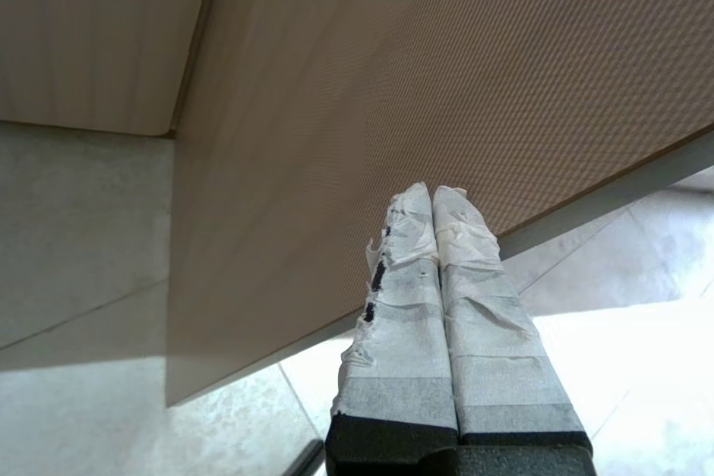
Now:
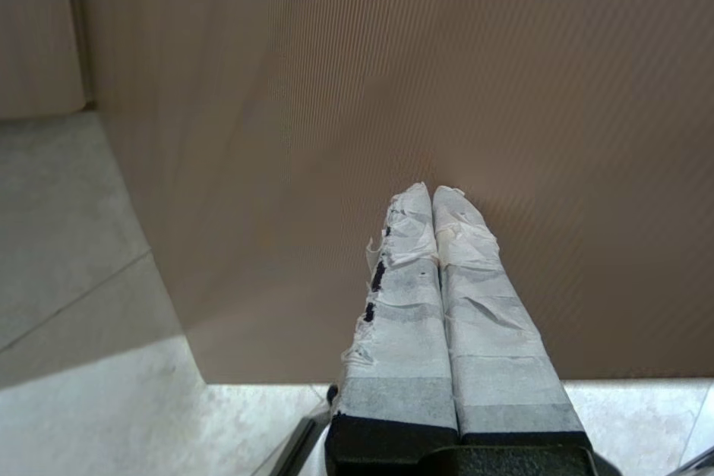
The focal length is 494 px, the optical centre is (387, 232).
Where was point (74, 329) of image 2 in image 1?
[108, 327]
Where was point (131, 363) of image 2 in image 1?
[152, 369]
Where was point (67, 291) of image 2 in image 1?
[111, 290]
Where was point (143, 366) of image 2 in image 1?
[161, 374]
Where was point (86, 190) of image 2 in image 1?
[147, 205]
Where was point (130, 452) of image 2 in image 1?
[131, 456]
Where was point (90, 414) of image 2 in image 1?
[103, 410]
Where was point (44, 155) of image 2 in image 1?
[120, 168]
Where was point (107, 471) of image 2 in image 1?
[105, 471]
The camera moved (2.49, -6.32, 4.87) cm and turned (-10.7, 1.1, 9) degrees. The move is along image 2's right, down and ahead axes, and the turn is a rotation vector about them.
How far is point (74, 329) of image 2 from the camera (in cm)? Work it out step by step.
In image 1: (108, 327)
Lens distortion: small
Without the rotation = (108, 327) rotated by (10.7, -1.1, -9) degrees = (114, 277)
Shift in y = 277 - 329 = -52 px
Pixels from centre = 277 - 232 = 45 px
Depth = (focal length * move down - pixels from centre * move ahead) / shift = (494 * (-6.32) - 45 * 4.87) / (-52) = (-3122.08 - 219.15) / (-52) = -3341.23 / (-52) = 64.3 cm
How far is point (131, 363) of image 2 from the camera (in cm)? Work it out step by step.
In image 1: (152, 369)
Lens distortion: small
Without the rotation = (152, 369) rotated by (10.7, -1.1, -9) degrees = (166, 309)
Shift in y = 309 - 363 = -54 px
Pixels from centre = 309 - 232 = 77 px
Depth = (focal length * move down - pixels from centre * move ahead) / shift = (494 * (-6.32) - 77 * 4.87) / (-54) = (-3122.08 - 374.99) / (-54) = -3497.07 / (-54) = 64.8 cm
